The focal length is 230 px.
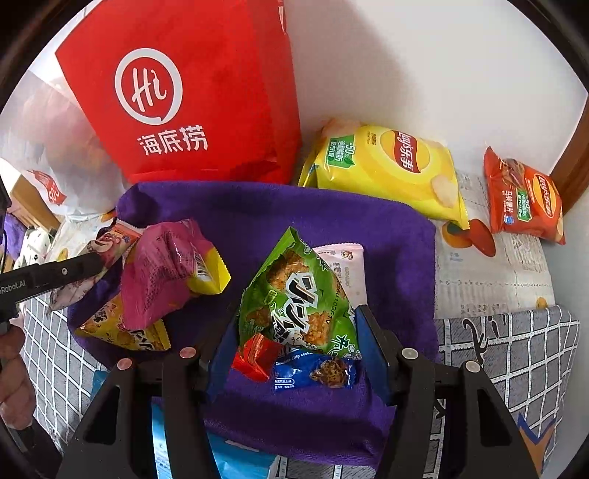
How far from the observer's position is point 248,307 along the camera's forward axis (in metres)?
0.11

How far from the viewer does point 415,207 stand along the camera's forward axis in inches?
7.90

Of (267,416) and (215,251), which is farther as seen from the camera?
(215,251)

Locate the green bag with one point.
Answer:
(298, 295)

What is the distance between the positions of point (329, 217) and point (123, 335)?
0.21 metres

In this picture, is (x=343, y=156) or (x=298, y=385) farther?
(x=343, y=156)

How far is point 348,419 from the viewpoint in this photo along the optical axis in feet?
0.42

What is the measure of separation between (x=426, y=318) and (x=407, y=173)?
0.14 metres

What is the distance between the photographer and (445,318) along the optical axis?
0.517ft

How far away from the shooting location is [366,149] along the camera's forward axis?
208 mm

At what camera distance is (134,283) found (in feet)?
0.43

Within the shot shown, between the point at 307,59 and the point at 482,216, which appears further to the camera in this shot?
the point at 482,216

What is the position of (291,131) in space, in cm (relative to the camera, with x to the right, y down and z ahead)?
(-0.8, -12.8, 22.1)

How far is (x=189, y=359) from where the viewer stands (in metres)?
0.07

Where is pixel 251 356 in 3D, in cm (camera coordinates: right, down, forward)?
(-3.0, 6.7, 13.1)

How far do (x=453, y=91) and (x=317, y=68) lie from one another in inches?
6.51

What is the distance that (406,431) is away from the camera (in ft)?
0.13

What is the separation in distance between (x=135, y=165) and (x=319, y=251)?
0.808 ft
